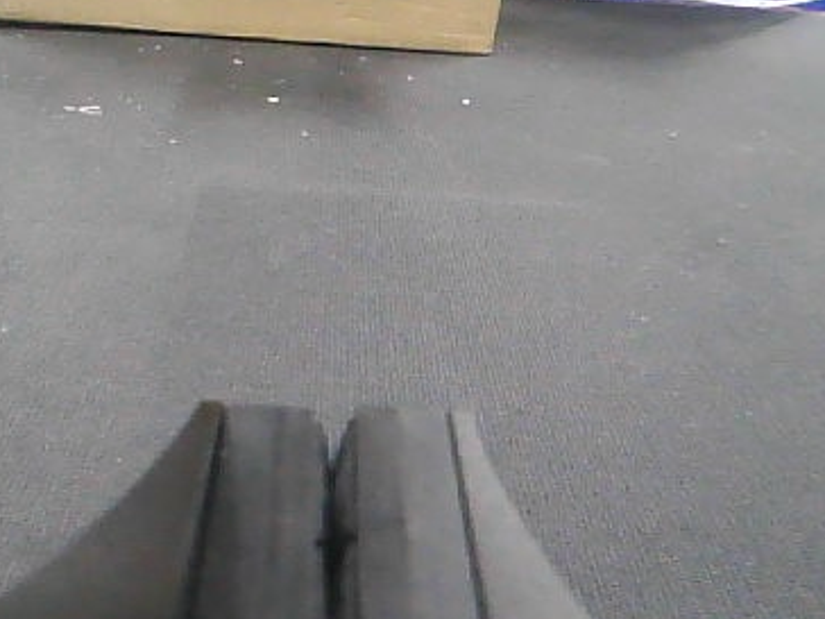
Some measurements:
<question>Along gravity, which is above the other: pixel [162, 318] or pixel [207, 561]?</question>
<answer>pixel [207, 561]</answer>
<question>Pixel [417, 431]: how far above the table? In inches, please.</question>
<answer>6.0 in</answer>
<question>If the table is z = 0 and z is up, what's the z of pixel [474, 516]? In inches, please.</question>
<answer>6.0 in</answer>
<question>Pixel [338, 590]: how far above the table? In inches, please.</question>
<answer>6.0 in</answer>
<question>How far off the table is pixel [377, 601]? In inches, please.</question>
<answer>6.1 in</answer>
